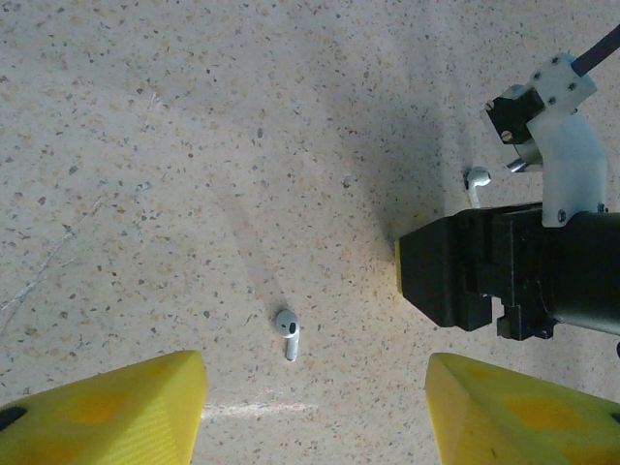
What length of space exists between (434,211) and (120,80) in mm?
218

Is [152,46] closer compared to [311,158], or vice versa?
[152,46]

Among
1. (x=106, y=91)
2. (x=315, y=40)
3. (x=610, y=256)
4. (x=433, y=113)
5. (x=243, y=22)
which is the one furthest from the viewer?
(x=433, y=113)

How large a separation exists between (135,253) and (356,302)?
0.14m

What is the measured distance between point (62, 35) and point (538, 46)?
35.6 cm

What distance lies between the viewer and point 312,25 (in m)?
0.23

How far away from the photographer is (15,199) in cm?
16.5

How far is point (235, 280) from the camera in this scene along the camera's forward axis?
0.21 m

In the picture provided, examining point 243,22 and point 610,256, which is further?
point 243,22

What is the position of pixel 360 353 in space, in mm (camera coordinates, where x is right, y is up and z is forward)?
(35, -83, 259)

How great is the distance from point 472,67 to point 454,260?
0.573 feet

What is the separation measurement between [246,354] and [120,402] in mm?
158

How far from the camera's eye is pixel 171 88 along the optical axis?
0.626 ft

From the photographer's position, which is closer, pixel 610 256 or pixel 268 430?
pixel 610 256

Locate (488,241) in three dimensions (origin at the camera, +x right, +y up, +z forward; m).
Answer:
(0.089, -0.005, 0.186)

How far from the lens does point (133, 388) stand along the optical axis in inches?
2.81

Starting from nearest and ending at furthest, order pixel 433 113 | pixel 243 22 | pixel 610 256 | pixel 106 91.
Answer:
pixel 610 256, pixel 106 91, pixel 243 22, pixel 433 113

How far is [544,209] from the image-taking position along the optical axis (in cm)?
17.7

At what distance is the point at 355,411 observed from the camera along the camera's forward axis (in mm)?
260

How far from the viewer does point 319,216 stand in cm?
23.6

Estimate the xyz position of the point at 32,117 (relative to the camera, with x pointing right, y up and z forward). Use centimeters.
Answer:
(-12.3, 5.1, 16.5)

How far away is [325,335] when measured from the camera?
0.24m

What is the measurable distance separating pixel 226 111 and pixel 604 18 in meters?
0.40
